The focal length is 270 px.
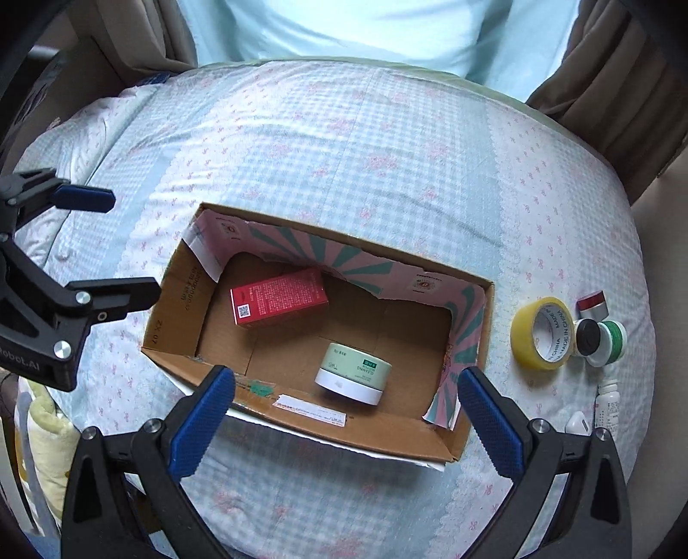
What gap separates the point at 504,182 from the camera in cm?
35.5

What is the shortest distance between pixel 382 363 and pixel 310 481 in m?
0.174

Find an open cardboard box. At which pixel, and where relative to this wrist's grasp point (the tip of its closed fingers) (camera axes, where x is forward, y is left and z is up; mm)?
(408, 435), offset (85, -59, -94)

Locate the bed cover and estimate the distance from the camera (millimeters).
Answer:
(344, 150), 375 millimeters

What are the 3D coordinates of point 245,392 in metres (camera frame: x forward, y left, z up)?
(0.217, 0.090, -0.090)

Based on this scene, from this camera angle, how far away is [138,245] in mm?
347

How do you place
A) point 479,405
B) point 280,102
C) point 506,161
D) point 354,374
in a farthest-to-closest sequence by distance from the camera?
point 280,102 > point 506,161 > point 354,374 > point 479,405

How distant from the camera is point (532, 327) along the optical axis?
260 millimetres

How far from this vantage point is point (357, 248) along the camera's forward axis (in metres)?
0.236

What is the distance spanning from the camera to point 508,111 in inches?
16.03

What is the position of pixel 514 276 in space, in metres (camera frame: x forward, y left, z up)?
(0.318, -0.242, 0.025)

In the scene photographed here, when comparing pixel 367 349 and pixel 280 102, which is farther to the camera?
pixel 280 102

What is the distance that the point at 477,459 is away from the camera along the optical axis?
0.253 m

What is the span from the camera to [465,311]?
0.259 m

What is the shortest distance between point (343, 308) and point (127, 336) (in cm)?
34.1

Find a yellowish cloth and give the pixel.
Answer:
(43, 430)

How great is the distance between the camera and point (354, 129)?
38.9cm

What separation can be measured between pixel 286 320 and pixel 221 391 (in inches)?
8.33

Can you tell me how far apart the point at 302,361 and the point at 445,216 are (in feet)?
0.885

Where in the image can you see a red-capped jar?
(593, 303)

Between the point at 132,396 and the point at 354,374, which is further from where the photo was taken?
the point at 132,396

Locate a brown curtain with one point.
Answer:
(602, 86)

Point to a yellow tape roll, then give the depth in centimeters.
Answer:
(544,338), 29.4 centimeters
